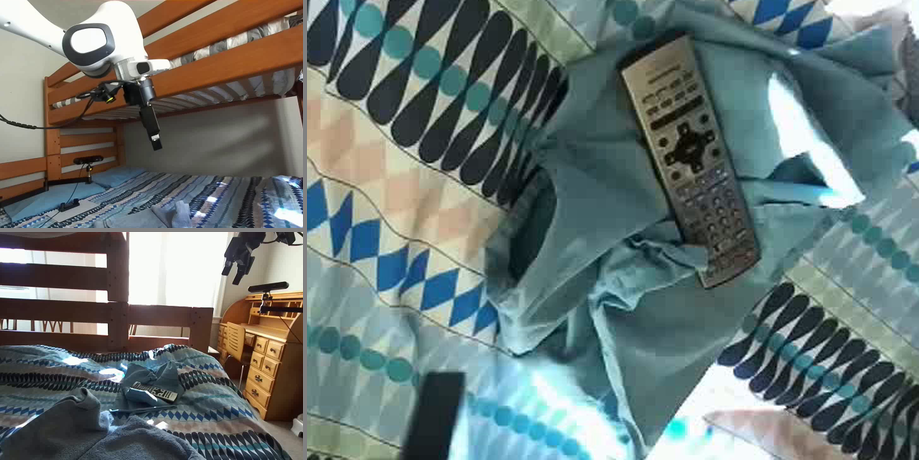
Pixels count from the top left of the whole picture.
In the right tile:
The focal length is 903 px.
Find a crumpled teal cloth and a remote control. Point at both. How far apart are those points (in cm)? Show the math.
Crumpled teal cloth: at (668, 338), depth ~ 67.1 cm
Remote control: at (692, 159), depth ~ 62.3 cm
Offset across the image ~ 12.7 cm
Depth offset = 67.1 - 62.3 = 4.8 cm
Total distance = sqrt(offset across the image**2 + depth offset**2) = sqrt(12.7**2 + 4.8**2) = 13.6 cm
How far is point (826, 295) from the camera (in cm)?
74.2
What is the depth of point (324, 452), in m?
0.57
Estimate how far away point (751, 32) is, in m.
0.61
